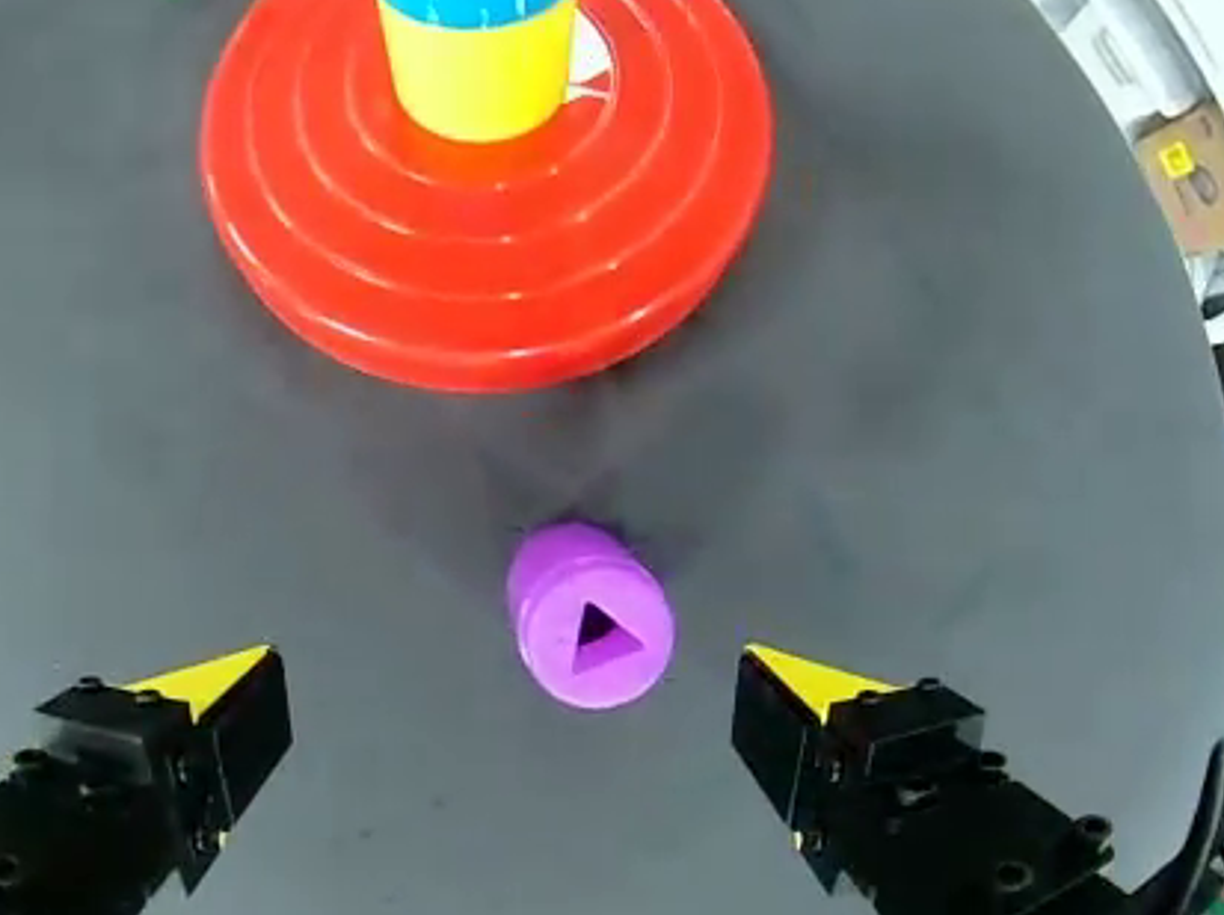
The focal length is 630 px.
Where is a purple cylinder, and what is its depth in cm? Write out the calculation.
Location: (591, 614)
Edge pixels: (532, 668), (639, 561)
Size in pixels = sqrt((639 - 532)^2 + (668 - 561)^2) = 151 px
Real size: about 2.9 cm
Depth = focal length * real size / size in pixels = 630 * 2.9 / 151 = 12.1 cm
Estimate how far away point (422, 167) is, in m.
0.145
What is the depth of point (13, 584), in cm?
16.0
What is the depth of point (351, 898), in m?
0.157
